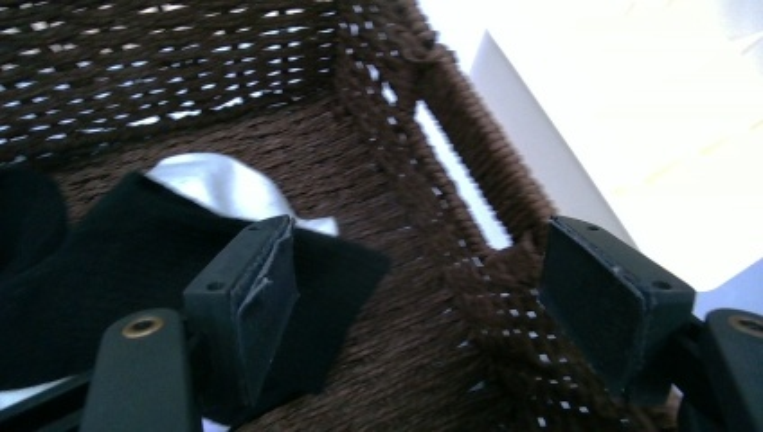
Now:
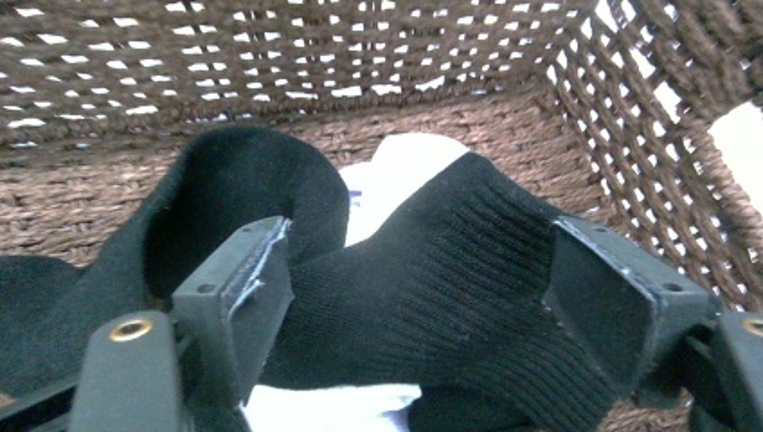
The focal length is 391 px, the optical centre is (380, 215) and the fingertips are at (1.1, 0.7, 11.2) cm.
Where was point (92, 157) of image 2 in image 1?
out of view
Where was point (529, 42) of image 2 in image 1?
[300, 57]
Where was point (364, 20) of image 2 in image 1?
[114, 61]
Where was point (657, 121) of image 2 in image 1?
[390, 115]
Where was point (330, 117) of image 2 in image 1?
[129, 146]
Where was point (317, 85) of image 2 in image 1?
[109, 119]
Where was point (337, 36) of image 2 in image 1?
[96, 77]
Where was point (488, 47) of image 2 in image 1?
[260, 67]
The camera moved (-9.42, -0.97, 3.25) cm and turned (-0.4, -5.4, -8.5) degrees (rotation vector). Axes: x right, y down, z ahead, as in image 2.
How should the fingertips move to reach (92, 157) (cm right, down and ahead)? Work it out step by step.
In image 1: out of view, so can't triangulate
Estimated depth ≈ 18.8 cm
Right of the camera ≈ -14.0 cm
Down from the camera ≈ -2.8 cm
From the fingertips = (right, down, depth) - fingertips = (-14.0, -2.8, 18.8) - (1.1, 0.7, 11.2) = (-15.1, -3.5, 7.6) cm
Between the fingers? no
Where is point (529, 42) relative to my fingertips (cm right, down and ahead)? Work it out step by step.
In image 1: (300, 57)
Lens distortion: small
Corrected for the turn = (300, 57) rotated by (0.4, 5.4, 8.5) degrees = (362, 48)
Shift in x = 362 - 529 = -167 px
Pixels from centre = 362 - 380 = -18 px
Depth = (focal length * move right - pixels from centre * move ahead) / shift = (391 * (-9.42) - (-18) * 3.25) / (-167) = (-3683.22 - (-58.5)) / (-167) = -3624.72 / (-167) = 21.7 cm
Right of the camera ≈ 8.4 cm
Down from the camera ≈ -9.7 cm
From the fingertips = (right, down, depth) - fingertips = (8.4, -9.7, 21.7) - (1.1, 0.7, 11.2) = (7.3, -10.4, 10.5) cm
Between the fingers? no
